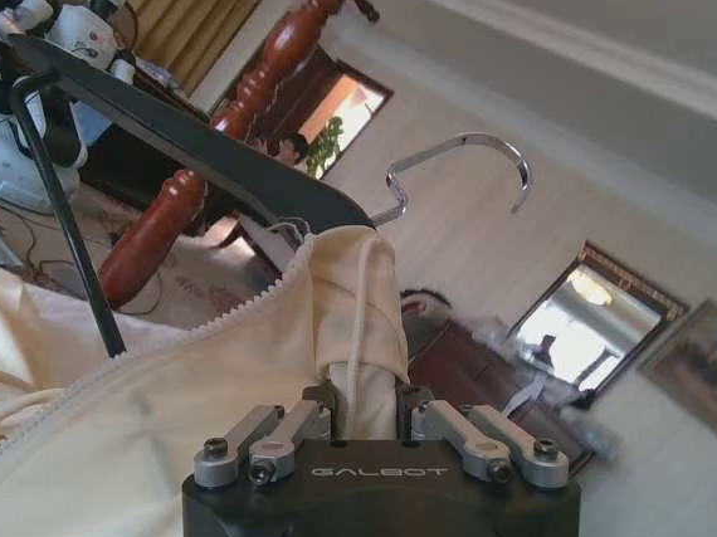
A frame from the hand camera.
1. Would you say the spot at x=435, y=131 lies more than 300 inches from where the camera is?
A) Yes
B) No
B
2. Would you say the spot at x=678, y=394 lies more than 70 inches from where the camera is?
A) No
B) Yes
B
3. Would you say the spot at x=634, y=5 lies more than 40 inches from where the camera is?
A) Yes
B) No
A
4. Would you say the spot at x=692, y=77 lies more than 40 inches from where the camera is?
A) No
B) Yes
B
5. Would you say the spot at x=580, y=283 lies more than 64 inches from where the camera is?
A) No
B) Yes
B
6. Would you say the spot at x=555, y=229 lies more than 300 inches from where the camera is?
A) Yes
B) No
B
